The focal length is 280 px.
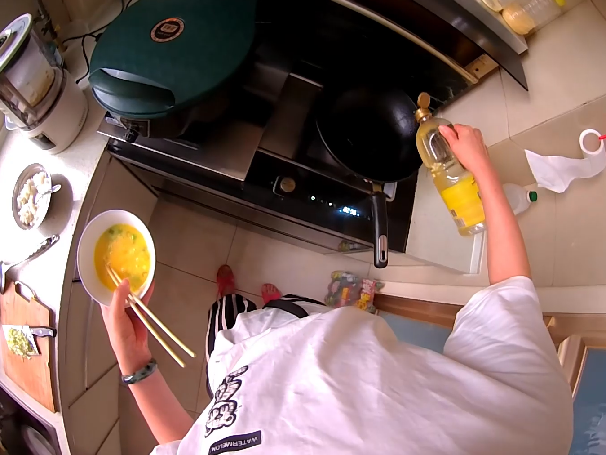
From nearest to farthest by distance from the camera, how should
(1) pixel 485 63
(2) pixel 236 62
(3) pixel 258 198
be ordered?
(2) pixel 236 62 < (1) pixel 485 63 < (3) pixel 258 198

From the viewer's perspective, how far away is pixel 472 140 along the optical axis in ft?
1.35

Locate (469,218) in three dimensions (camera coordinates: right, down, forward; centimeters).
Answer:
(32.4, -1.5, 47.2)

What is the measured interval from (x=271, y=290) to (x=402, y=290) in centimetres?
66.6

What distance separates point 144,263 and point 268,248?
107.2 cm

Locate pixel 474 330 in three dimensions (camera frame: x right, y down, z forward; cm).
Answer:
(23.9, 15.2, 32.0)

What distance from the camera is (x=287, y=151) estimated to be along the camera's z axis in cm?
73.0

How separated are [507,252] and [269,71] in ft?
2.28

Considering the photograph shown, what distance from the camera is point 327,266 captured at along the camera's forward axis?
1.50m

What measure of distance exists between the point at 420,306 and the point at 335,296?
1.554ft

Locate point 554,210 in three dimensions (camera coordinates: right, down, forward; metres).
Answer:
(0.706, -0.039, 0.541)

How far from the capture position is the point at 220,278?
1340 mm

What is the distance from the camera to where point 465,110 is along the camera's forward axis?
686 mm

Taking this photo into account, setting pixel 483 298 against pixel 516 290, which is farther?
pixel 483 298

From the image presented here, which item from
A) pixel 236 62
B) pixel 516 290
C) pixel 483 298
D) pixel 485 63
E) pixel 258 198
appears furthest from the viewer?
pixel 258 198

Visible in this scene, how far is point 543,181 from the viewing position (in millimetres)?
484

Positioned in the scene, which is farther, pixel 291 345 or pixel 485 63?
pixel 485 63

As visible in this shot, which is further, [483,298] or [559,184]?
[559,184]

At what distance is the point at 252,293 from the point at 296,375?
1165 millimetres

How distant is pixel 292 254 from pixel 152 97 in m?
1.14

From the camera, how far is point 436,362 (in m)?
0.27

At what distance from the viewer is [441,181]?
509 millimetres

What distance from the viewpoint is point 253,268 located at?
57.01 inches
